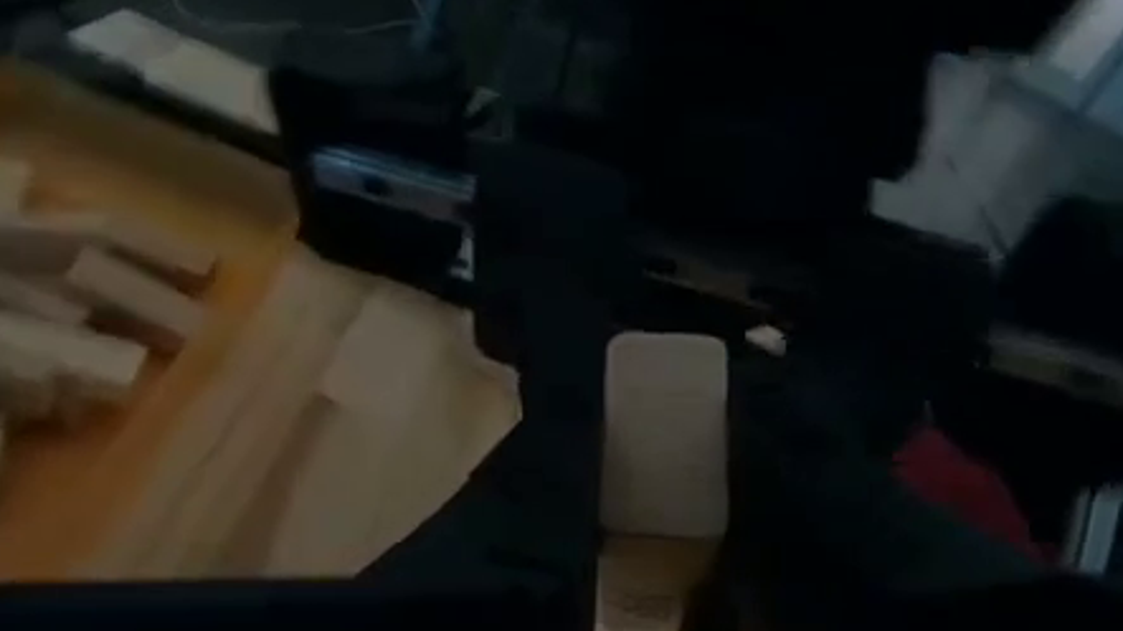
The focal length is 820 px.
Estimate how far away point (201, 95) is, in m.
0.60
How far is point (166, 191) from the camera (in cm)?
47.9
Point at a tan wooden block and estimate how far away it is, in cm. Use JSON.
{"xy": [117, 285], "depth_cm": 38.9}
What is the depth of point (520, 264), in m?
0.15
